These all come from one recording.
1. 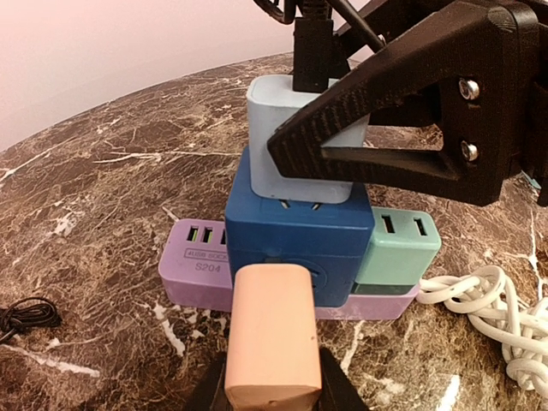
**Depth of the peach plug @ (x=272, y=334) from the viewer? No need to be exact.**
0.08 m.

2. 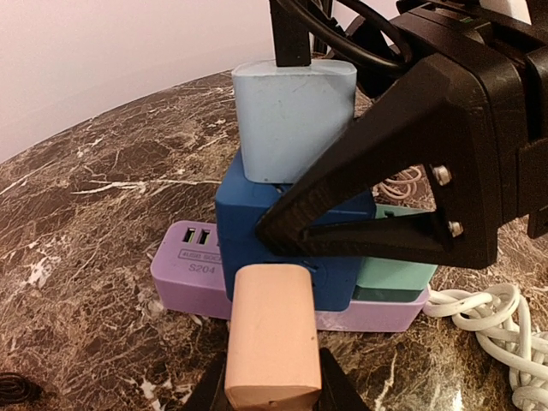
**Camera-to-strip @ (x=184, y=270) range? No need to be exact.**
0.15 m, roughly.

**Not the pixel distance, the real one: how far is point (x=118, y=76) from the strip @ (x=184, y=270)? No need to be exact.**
I get 0.40 m.

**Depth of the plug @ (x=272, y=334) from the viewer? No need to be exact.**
Estimated at 0.08 m.

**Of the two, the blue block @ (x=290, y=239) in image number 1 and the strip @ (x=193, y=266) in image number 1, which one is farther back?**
The strip lies farther out.

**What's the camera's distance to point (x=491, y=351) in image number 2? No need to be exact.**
The camera is 0.13 m from point (x=491, y=351) in image number 2.

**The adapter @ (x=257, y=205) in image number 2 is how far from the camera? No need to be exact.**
I'd estimate 0.10 m.

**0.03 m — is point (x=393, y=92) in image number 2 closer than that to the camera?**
No.

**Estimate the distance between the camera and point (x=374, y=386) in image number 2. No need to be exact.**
Depth: 0.14 m.

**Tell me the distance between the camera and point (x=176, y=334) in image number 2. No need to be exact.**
Roughly 0.16 m from the viewpoint.

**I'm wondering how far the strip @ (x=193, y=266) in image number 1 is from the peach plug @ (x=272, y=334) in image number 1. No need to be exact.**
It comes to 0.10 m.

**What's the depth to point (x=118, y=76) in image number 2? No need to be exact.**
0.40 m.

